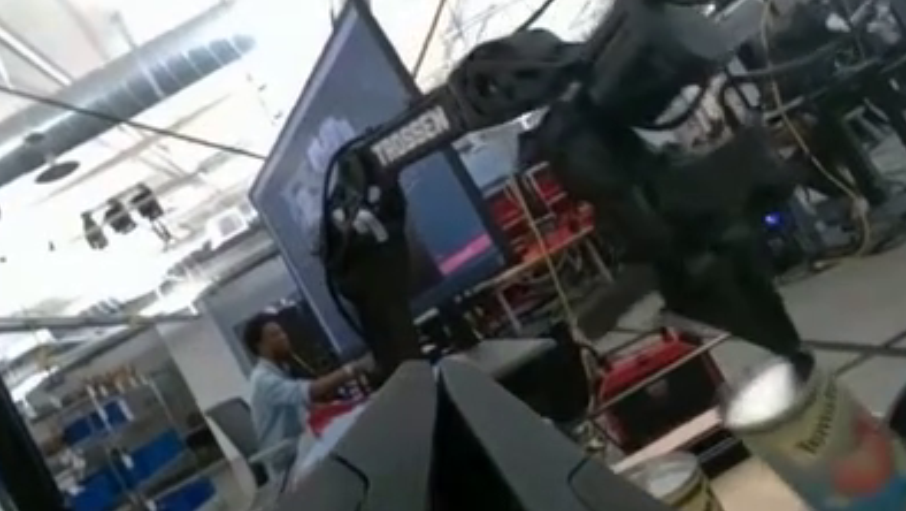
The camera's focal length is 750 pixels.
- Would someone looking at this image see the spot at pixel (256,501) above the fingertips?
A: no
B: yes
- A
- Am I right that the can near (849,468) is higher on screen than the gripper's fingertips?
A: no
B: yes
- A
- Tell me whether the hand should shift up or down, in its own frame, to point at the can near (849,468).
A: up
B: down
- B
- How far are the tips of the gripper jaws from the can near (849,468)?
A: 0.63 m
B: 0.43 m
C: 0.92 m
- B
